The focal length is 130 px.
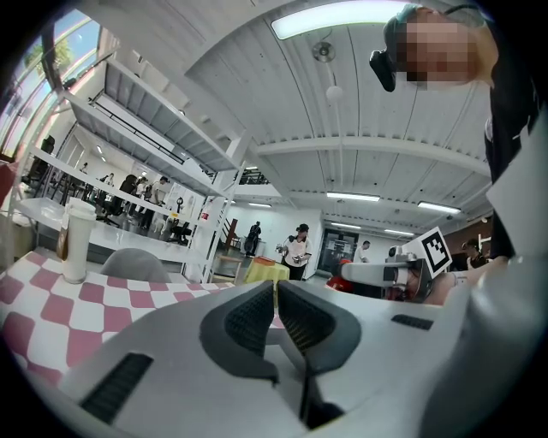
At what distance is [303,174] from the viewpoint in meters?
3.236

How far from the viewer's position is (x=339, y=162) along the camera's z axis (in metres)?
2.375

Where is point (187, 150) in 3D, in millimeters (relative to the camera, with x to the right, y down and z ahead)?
(-1164, -918, 1429)

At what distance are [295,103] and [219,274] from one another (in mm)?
2642

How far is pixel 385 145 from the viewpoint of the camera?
141.5 cm

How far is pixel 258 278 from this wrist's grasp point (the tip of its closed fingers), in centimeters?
172.8

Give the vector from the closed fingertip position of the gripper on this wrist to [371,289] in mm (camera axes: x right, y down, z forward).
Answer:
(138, 55, 44)

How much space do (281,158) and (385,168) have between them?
7.397 feet

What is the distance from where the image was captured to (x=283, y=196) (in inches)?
164.79

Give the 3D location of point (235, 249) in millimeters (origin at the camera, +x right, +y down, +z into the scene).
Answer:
(-1708, 1383, 5493)

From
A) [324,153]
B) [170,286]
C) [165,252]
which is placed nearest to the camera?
[170,286]

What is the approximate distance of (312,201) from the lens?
177.75 inches

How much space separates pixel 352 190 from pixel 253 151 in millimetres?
2750

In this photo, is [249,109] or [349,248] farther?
[349,248]

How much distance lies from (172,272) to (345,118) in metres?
3.338

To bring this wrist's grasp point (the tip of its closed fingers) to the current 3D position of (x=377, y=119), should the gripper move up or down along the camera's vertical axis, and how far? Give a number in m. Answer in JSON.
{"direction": "up", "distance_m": 1.432}

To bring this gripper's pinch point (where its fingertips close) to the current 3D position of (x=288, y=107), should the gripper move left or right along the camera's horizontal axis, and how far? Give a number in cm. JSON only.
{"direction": "right", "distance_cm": 19.2}

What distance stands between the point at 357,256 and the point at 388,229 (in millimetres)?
2120

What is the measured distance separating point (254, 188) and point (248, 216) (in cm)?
134.8

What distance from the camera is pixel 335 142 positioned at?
179.2cm

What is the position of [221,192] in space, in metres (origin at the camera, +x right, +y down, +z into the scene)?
(-0.644, -0.317, 1.483)

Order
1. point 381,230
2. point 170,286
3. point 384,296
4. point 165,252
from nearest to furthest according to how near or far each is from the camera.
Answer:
point 384,296 → point 170,286 → point 165,252 → point 381,230

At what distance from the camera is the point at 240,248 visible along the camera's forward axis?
5.450 metres

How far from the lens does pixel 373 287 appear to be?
0.496 ft

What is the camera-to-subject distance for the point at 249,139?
227.7cm

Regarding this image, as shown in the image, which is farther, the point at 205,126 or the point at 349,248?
the point at 205,126

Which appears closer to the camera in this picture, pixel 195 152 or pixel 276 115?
pixel 195 152
